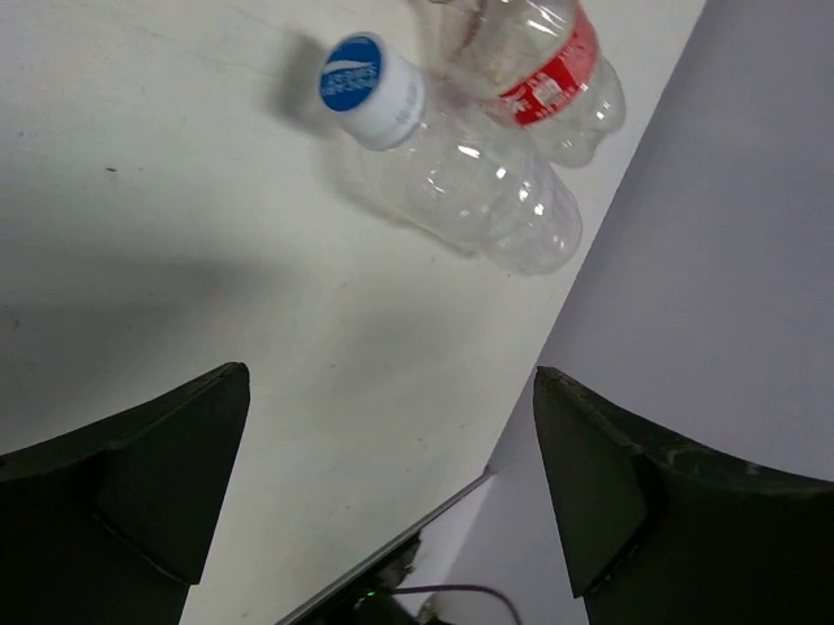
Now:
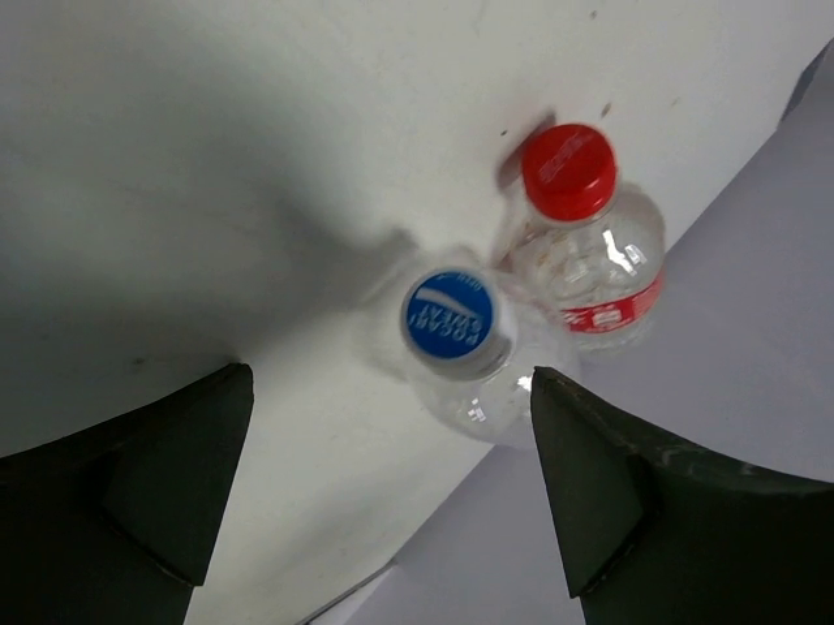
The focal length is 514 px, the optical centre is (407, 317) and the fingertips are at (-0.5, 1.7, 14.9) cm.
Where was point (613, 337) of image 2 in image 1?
[573, 125]
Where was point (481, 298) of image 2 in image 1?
[370, 49]
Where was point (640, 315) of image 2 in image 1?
[583, 83]
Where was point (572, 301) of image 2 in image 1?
[506, 84]
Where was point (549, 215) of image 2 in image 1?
out of view
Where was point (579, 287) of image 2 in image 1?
[506, 65]
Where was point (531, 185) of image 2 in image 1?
out of view
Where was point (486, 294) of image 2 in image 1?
[374, 45]
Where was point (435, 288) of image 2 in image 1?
[336, 60]
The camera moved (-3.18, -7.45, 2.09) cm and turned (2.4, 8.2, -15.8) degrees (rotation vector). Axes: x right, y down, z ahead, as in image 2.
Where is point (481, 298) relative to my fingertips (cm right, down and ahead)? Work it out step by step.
In image 1: (370, 49)
Lens distortion: small
Without the rotation = (370, 49) rotated by (-2.4, -8.2, 15.8) degrees = (369, 63)
Disparity in y = 63 - 298 = -235 px
Pixels from centre = 63 - 317 = -254 px
Depth = (focal length · move down - pixels from centre · move ahead) / disparity = (514 · (-7.45) - (-254) · 2.09) / (-235) = (-3829.3 - (-530.86)) / (-235) = -3298.44 / (-235) = 14.0 cm
Right of the camera = (x - centre x) · depth / focal length = (481 - 407) · 14.0 / 514 = 2.0 cm
Down from the camera = (y - centre y) · depth / focal length = (298 - 317) · 14.0 / 514 = -0.5 cm
Offset = (right, down, depth) - fingertips = (2.0, -0.5, 14.0) - (-0.5, 1.7, 14.9) = (2.5, -2.2, -0.9) cm
Between the fingers? no
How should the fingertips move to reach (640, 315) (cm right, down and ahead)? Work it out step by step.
In image 1: (583, 83)
Lens distortion: small
Without the rotation = (583, 83) rotated by (-2.4, -8.2, 15.8) degrees = (553, 161)
Disparity in y = 161 - 315 = -154 px
Pixels from centre = 161 - 317 = -156 px
Depth = (focal length · move down - pixels from centre · move ahead) / disparity = (514 · (-7.45) - (-156) · 2.09) / (-154) = (-3829.3 - (-326.04)) / (-154) = -3503.26 / (-154) = 22.7 cm
Right of the camera = (x - centre x) · depth / focal length = (640 - 407) · 22.7 / 514 = 10.3 cm
Down from the camera = (y - centre y) · depth / focal length = (315 - 317) · 22.7 / 514 = -0.1 cm
Offset = (right, down, depth) - fingertips = (10.3, -0.1, 22.7) - (-0.5, 1.7, 14.9) = (10.8, -1.8, 7.8) cm
Between the fingers? no
